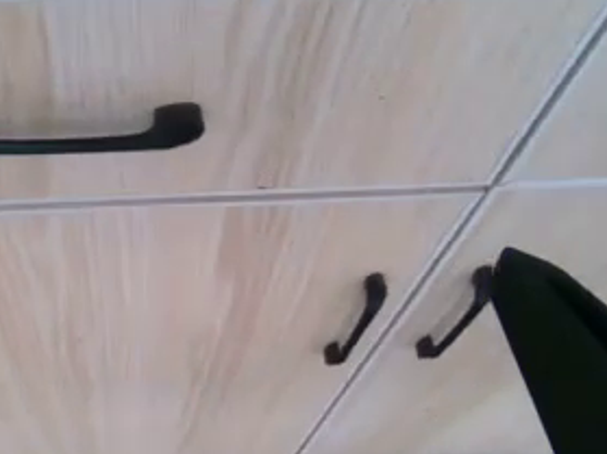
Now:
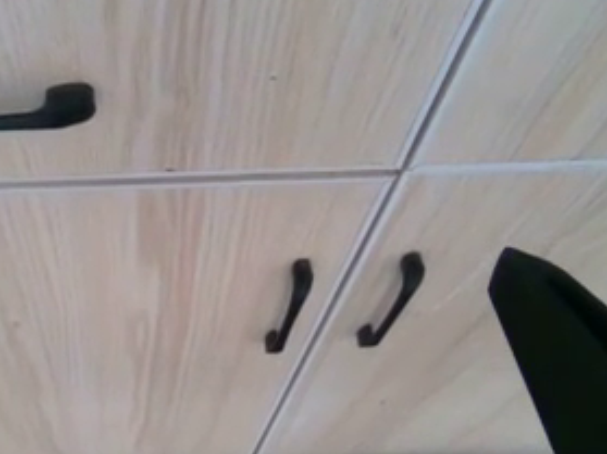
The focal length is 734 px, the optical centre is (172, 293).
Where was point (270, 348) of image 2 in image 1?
[330, 360]
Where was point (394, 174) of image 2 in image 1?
[483, 190]
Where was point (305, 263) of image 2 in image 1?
[379, 277]
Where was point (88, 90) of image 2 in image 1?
[196, 111]
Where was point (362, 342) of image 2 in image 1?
[421, 353]
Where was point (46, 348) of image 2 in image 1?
[105, 362]
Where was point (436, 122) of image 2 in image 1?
[534, 140]
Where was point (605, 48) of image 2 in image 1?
out of view
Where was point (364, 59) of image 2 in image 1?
[476, 79]
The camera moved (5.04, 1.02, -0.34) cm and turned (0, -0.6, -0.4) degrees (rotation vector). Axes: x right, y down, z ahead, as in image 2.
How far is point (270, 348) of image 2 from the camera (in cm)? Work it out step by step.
In image 1: (330, 360)
Lens distortion: small
Corrected for the turn = (330, 360) rotated by (0, 0.6, 0.4) degrees = (338, 361)
Disparity in x = 338 − 270 = 68 px
Pixels from centre = 338 − 172 = 166 px
Depth = (focal length × move right − pixels from centre × move ahead) / disparity = (734 × 5.04 − 166 × (-0.34)) / 68 = (3699.36 − (-56.44)) / 68 = 3755.8 / 68 = 55.2 cm
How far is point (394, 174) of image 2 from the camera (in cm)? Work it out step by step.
In image 1: (483, 190)
Lens distortion: small
Corrected for the turn = (483, 190) rotated by (0, 0.6, 0.4) degrees = (493, 192)
Disparity in x = 493 − 394 = 99 px
Pixels from centre = 493 − 172 = 321 px
Depth = (focal length × move right − pixels from centre × move ahead) / disparity = (734 × 5.04 − 321 × (-0.34)) / 99 = (3699.36 − (-109.14)) / 99 = 3808.5 / 99 = 38.5 cm
